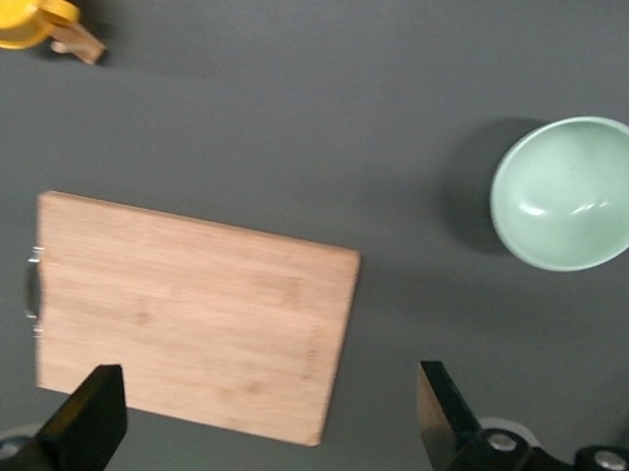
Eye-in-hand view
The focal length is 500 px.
Query: Give me the fingertip distance to the bowl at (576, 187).
A. 76 centimetres B. 41 centimetres
Result: B.
Query: Give me the fingertip distance to the wooden cutting board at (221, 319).
A. 38 centimetres B. 19 centimetres
Result: A.
